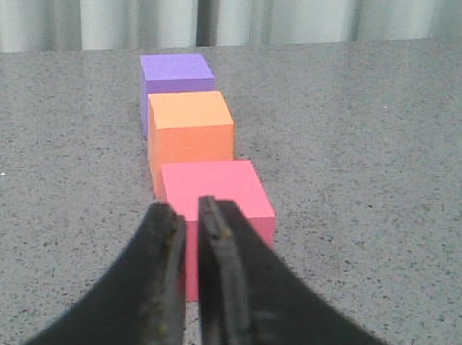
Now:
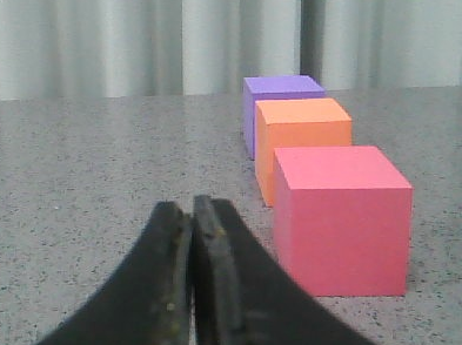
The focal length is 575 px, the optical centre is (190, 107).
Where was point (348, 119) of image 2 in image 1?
[231, 121]
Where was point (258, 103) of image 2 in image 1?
[150, 97]
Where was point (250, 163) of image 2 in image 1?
[144, 144]
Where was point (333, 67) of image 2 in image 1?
[228, 22]
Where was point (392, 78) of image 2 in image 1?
[282, 32]
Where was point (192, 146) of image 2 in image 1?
[89, 121]
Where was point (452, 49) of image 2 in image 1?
[336, 9]
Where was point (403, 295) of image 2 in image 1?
hidden
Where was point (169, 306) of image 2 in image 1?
on the gripper
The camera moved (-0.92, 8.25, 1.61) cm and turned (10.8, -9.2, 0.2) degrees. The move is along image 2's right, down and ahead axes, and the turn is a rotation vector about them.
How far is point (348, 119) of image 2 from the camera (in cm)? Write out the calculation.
In image 1: (231, 121)
Lens distortion: small
With the camera's turn undone = (231, 121) rotated by (-10.8, 9.2, -0.2) degrees = (328, 233)
Shift in y = 233 - 119 = 114 px
Pixels from centre = 233 - 107 = 126 px
Depth = (focal length · move down - pixels from centre · move ahead) / shift = (575 · 8.25 - 126 · 1.61) / 114 = (4743.75 - 202.86) / 114 = 4540.89 / 114 = 39.8 cm
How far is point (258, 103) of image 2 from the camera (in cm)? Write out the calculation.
In image 1: (150, 97)
Lens distortion: small
With the camera's turn undone = (150, 97) rotated by (-10.8, 9.2, -0.2) degrees = (243, 207)
Shift in y = 207 - 103 = 104 px
Pixels from centre = 207 - 107 = 100 px
Depth = (focal length · move down - pixels from centre · move ahead) / shift = (575 · 8.25 - 100 · 1.61) / 104 = (4743.75 - 161) / 104 = 4582.75 / 104 = 44.1 cm
